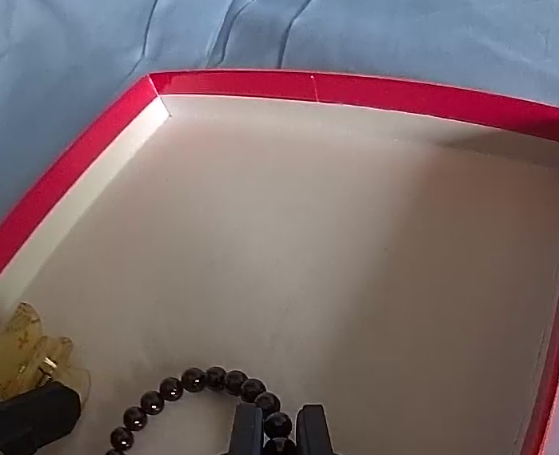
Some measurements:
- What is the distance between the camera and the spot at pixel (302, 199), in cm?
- Looks like 19.0 cm.
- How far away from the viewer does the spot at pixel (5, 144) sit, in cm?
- The depth is 32.1 cm.
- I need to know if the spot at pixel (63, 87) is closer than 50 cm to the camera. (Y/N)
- Y
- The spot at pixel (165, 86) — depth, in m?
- That's 0.248 m.
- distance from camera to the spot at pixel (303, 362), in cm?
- The camera is 14.4 cm from the spot at pixel (303, 362).
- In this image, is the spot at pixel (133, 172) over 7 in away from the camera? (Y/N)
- Y
